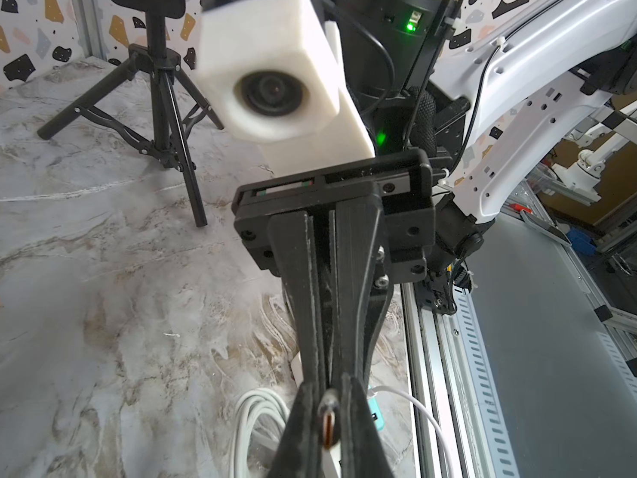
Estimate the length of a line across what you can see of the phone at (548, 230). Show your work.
Actual span ~ 16.4 cm
Opposite edges: (520, 214), (570, 242)
Span in the image = sqrt((570 - 520)**2 + (242 - 214)**2) = 57 px
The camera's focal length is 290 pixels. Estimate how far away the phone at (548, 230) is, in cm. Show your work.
Depth = focal length * actual span / span in the image = 290 * 16.4 / 57 = 83.4 cm
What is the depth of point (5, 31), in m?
0.468
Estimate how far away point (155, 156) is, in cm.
47.1
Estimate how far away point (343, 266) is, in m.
0.114
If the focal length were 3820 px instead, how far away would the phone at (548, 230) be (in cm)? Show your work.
Depth = focal length * actual span / span in the image = 3820 * 16.4 / 57 = 1099.1 cm
